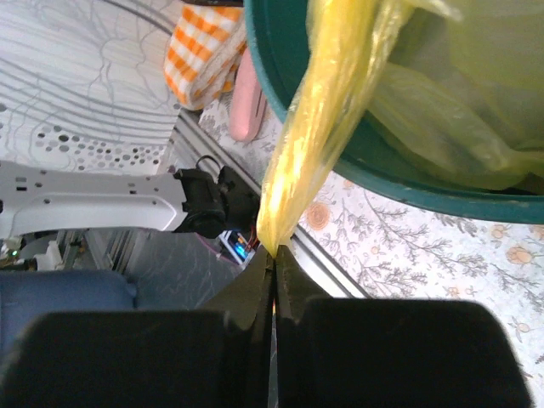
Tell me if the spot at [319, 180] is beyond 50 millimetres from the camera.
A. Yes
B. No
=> A. Yes
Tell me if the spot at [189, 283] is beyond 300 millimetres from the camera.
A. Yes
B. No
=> A. Yes
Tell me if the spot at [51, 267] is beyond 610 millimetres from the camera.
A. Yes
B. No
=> A. Yes
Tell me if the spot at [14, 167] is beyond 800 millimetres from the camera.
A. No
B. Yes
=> A. No
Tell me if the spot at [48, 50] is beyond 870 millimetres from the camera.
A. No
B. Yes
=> A. No
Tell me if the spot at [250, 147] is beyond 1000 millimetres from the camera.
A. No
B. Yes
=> A. No
